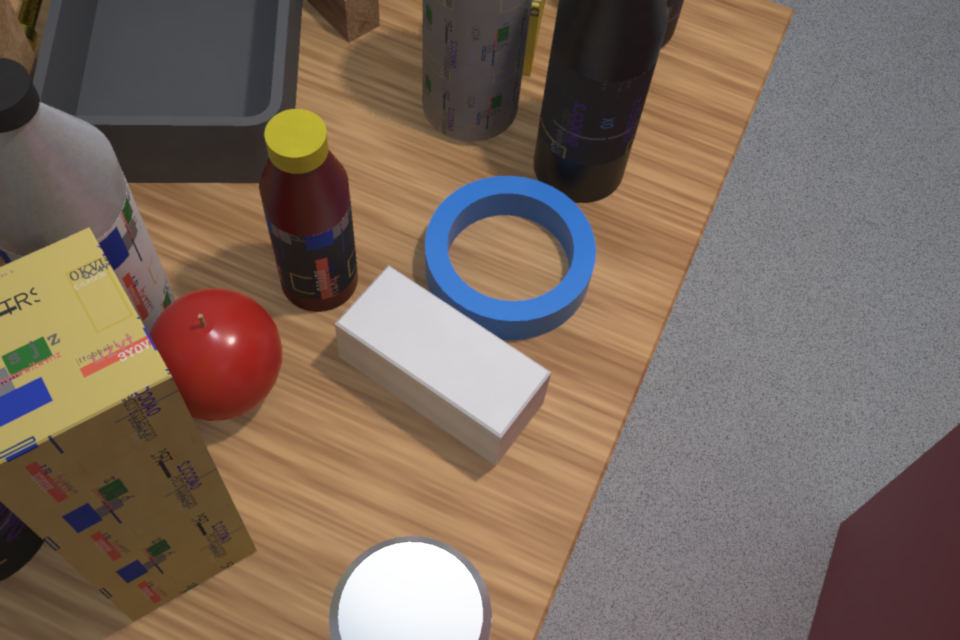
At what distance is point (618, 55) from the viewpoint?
0.546m

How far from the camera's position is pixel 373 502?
56.4 cm

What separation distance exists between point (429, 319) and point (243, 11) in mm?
299

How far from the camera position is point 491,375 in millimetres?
555

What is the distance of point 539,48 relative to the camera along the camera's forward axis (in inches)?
28.59

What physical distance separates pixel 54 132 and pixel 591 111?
28.5 centimetres

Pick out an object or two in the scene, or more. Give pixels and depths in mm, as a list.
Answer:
- bottle [308, 213]: 530 mm
- box [104, 435]: 363 mm

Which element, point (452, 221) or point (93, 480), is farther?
point (452, 221)

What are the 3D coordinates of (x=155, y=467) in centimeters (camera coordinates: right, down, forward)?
(-12.7, 5.8, 40.5)

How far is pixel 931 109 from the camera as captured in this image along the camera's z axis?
1.802 metres

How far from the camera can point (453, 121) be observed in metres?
0.662

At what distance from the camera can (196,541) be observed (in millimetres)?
489

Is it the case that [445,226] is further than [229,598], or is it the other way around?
[445,226]

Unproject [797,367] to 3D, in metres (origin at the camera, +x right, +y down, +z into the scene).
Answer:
(0.474, 0.071, 1.547)

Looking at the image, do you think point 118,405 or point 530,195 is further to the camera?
point 530,195

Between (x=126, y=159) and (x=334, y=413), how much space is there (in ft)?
0.679

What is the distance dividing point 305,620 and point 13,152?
0.875 feet

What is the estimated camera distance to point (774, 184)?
1707mm
